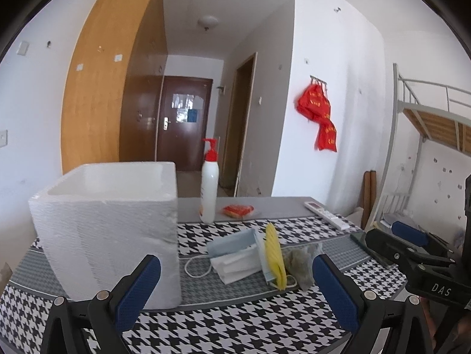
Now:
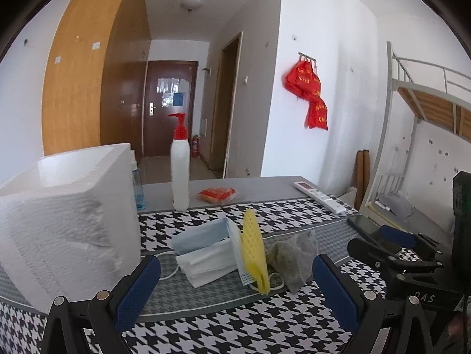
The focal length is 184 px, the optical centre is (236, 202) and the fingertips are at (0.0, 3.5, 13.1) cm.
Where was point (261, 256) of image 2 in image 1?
[280, 259]
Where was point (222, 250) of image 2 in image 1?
[249, 255]
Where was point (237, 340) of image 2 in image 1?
[261, 324]
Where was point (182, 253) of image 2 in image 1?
[215, 257]
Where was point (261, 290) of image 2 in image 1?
[279, 286]
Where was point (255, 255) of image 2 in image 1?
[277, 257]
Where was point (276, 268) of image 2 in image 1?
[291, 270]
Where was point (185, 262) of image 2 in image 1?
[220, 263]
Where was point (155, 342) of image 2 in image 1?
[193, 326]
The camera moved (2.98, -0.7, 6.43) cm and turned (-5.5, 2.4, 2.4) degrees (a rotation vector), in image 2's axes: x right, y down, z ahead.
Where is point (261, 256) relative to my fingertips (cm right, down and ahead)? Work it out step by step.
In image 1: (280, 259)
Lens distortion: too large to triangulate
Depth by eye ≈ 21.2 cm
Right of the camera ≈ 3.0 cm
Down from the camera ≈ 6.4 cm
From the fingertips = (right, down, depth) - fingertips = (3.0, 6.4, 21.2) - (0.0, 3.5, 13.1) = (3.0, 2.9, 8.1) cm
Between the fingers? no
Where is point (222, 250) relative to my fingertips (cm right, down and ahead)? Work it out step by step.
In image 1: (249, 255)
Lens distortion: small
With the camera's turn undone = (249, 255) rotated by (5.5, -2.4, -2.4) degrees = (243, 236)
Disparity in x = 243 - 222 = 21 px
Pixels from centre = 243 - 236 = 7 px
Depth = (focal length × move right - pixels from centre × move ahead) / disparity = (184 × 2.98 - 7 × 6.43) / 21 = (548.32 - 45.01) / 21 = 503.31 / 21 = 24.0 cm
Right of the camera ≈ -1.8 cm
Down from the camera ≈ 6.5 cm
From the fingertips = (right, down, depth) - fingertips = (-1.8, 6.5, 24.0) - (0.0, 3.5, 13.1) = (-1.8, 3.0, 10.9) cm
Between the fingers? no
